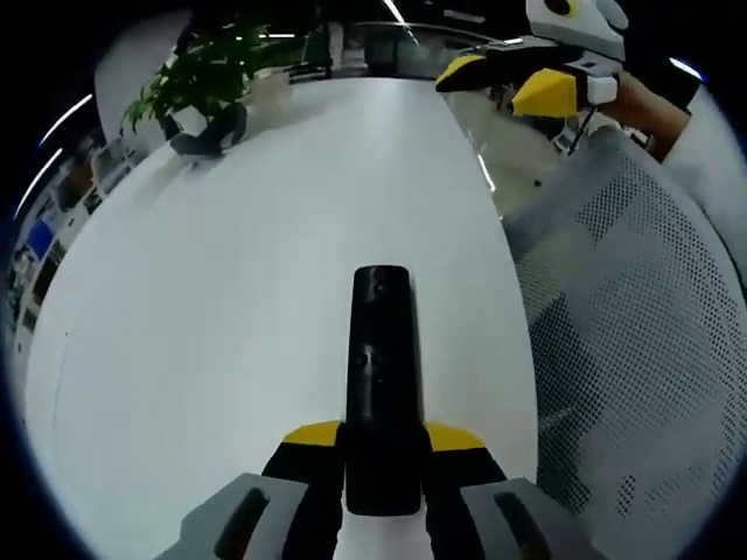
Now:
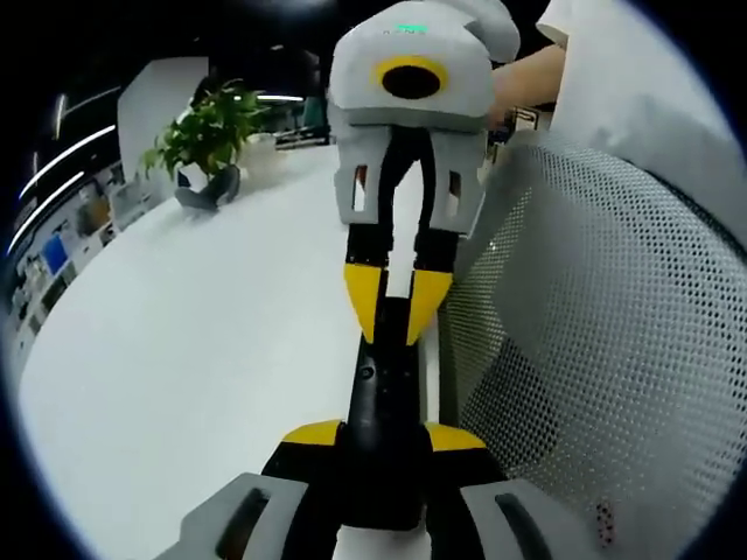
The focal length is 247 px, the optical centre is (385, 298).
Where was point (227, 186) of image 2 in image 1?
[231, 126]
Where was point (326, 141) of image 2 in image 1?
[327, 75]
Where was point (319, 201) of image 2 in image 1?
[350, 142]
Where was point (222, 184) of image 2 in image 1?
[225, 125]
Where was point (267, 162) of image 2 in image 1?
[278, 98]
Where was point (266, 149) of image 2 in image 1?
[277, 84]
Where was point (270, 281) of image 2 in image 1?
[324, 247]
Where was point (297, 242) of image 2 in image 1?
[341, 194]
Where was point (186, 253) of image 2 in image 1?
[194, 211]
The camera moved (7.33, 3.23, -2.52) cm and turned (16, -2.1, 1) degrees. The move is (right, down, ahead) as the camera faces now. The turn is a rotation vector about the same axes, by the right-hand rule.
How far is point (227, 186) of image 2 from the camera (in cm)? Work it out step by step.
Same point in image 1: (231, 126)
Lens distortion: too large to triangulate
Estimated depth ≈ 44.7 cm
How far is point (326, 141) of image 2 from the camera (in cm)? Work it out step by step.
Same point in image 1: (327, 75)
Lens distortion: too large to triangulate
Estimated depth ≈ 153.0 cm
